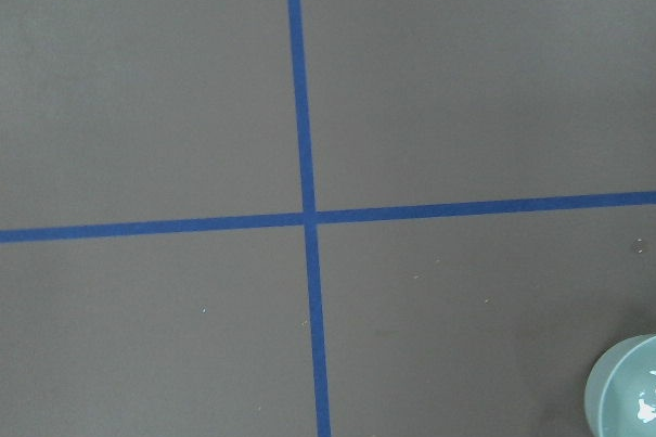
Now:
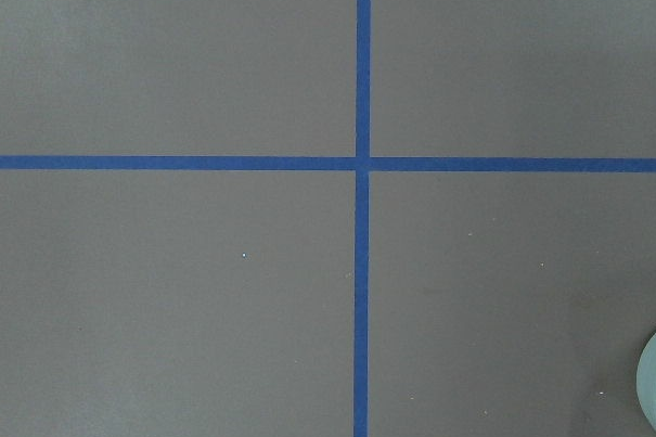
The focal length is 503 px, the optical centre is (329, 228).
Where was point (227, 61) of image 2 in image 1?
[176, 131]
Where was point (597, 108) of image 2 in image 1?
[525, 151]
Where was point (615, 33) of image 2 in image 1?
[535, 79]
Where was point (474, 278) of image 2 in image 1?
[423, 318]
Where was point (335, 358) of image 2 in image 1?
[298, 404]
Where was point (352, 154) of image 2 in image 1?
[300, 210]
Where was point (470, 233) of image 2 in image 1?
[415, 276]
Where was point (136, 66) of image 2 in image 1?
[92, 142]
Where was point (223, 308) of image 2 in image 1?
[188, 364]
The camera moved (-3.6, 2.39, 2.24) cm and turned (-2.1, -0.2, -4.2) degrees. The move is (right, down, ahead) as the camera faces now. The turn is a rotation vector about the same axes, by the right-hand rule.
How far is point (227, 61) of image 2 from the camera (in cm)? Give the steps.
Match in image 1: (176, 131)
Lens distortion: small
With the camera's turn undone = (176, 131) rotated by (2.1, 0.2, 4.2) degrees = (185, 101)
Disparity in x = 185 - 227 = -42 px
Pixels from centre = 185 - 329 = -144 px
Depth = (focal length * move right - pixels from centre * move ahead) / disparity = (503 * (-3.6) - (-144) * 2.24) / (-42) = (-1810.8 - (-322.56)) / (-42) = -1488.24 / (-42) = 35.4 cm
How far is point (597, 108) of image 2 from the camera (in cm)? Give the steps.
Match in image 1: (525, 151)
Lens distortion: small
With the camera's turn undone = (525, 151) rotated by (2.1, 0.2, 4.2) degrees = (534, 147)
Disparity in x = 534 - 597 = -63 px
Pixels from centre = 534 - 329 = 205 px
Depth = (focal length * move right - pixels from centre * move ahead) / disparity = (503 * (-3.6) - 205 * 2.24) / (-63) = (-1810.8 - 459.2) / (-63) = -2270 / (-63) = 36.0 cm
